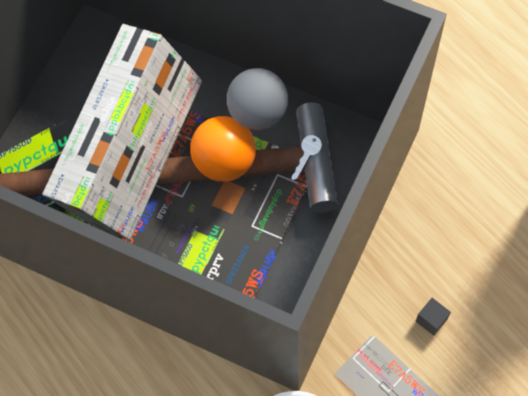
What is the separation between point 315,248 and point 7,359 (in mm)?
315

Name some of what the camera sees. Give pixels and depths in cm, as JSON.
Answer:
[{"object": "box", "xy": [124, 133], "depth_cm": 90.0}, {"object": "ball", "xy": [256, 99], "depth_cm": 93.3}]

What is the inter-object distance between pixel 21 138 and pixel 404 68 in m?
0.404

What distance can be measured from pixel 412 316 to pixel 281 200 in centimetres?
16.9

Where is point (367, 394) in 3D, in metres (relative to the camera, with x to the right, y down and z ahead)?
(0.096, 0.183, 0.966)

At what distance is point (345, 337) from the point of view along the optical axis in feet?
3.241

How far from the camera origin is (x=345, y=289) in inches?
39.42

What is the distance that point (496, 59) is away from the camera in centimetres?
109.7

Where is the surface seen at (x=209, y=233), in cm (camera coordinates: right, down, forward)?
(-5.4, 3.5, 101.4)

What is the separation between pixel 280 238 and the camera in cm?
101.0

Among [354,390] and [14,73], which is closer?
[354,390]

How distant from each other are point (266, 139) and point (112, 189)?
8.40 inches

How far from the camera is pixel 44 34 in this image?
3.528ft

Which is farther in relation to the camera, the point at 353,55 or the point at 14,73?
the point at 14,73

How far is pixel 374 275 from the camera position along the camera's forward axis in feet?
3.315

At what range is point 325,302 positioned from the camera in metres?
0.870

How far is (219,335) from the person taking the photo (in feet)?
2.958

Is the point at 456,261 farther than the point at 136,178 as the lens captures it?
Yes
